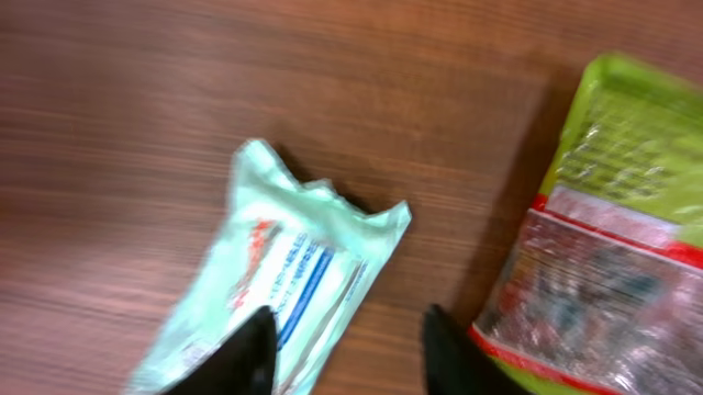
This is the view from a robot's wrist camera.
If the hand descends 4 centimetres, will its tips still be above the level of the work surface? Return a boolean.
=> true
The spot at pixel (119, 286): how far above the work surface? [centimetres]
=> 0.0 centimetres
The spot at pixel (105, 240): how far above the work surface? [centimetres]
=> 0.0 centimetres
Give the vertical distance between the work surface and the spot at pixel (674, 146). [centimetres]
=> 2.3 centimetres
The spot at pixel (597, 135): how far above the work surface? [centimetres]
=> 1.7 centimetres
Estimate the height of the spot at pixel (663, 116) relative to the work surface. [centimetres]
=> 2.0 centimetres
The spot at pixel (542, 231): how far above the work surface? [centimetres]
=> 1.5 centimetres
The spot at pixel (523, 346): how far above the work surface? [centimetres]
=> 2.1 centimetres
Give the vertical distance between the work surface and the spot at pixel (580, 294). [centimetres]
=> 2.2 centimetres
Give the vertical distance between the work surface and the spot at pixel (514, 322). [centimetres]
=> 1.8 centimetres
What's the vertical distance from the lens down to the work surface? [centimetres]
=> 16.8 centimetres
